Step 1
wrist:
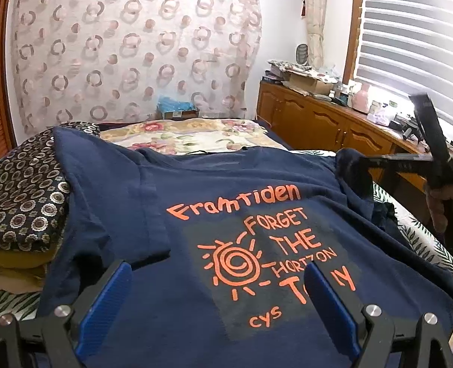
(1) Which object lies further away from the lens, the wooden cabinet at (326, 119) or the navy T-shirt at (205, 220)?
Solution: the wooden cabinet
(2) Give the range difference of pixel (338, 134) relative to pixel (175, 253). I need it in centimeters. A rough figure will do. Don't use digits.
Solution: one hundred twenty-four centimetres
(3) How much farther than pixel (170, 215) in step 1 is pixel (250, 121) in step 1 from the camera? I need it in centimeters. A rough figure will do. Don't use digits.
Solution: one hundred thirty-two centimetres
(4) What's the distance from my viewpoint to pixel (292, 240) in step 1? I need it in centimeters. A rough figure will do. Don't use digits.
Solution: twenty-six centimetres
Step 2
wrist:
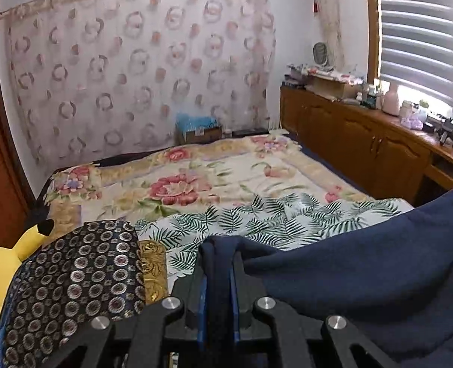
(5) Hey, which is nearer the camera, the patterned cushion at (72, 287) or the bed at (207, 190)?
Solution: the patterned cushion
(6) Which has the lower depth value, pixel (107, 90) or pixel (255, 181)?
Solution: pixel (255, 181)
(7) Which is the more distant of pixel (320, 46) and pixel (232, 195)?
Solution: pixel (320, 46)
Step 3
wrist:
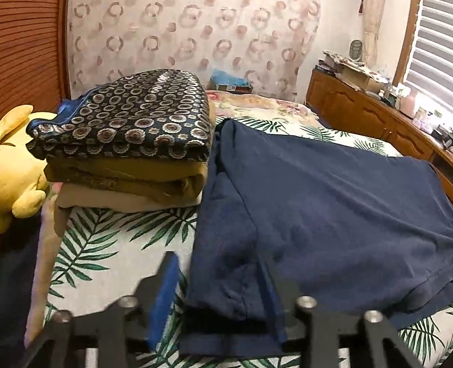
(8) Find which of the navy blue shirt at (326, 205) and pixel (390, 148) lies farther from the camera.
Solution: pixel (390, 148)
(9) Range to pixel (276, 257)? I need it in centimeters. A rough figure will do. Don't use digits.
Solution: nineteen centimetres
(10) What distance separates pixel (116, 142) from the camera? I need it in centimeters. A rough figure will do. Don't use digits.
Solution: seventeen centimetres
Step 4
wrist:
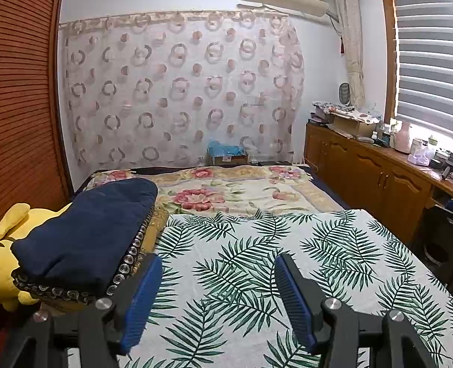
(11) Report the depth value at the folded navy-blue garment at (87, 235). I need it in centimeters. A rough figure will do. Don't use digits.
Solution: twenty-eight centimetres
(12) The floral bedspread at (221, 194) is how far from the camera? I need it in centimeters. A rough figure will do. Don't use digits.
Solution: one hundred twenty-two centimetres
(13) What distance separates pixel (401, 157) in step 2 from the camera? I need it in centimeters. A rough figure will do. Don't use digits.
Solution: one hundred nine centimetres
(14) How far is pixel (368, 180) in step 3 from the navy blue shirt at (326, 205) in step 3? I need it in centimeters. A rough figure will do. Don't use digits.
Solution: thirteen centimetres
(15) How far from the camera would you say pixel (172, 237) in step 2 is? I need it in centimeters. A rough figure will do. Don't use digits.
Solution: sixty-one centimetres
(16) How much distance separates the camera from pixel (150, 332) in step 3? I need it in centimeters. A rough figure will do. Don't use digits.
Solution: six centimetres
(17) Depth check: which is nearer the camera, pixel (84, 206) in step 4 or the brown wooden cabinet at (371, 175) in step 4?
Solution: pixel (84, 206) in step 4
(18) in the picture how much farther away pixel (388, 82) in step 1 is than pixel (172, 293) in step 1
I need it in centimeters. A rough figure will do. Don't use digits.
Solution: one hundred twenty centimetres
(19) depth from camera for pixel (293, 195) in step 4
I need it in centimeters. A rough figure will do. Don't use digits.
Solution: one hundred twenty-three centimetres
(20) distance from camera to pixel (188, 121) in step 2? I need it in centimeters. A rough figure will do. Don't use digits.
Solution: one hundred eighty-four centimetres
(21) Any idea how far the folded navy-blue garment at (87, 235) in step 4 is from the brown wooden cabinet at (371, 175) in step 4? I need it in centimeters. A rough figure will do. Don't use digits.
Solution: one hundred seventy-two centimetres
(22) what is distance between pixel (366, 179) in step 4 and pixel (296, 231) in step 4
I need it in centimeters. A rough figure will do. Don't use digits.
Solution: one hundred forty-one centimetres
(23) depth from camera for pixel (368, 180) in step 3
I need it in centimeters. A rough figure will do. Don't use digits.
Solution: thirty-two centimetres
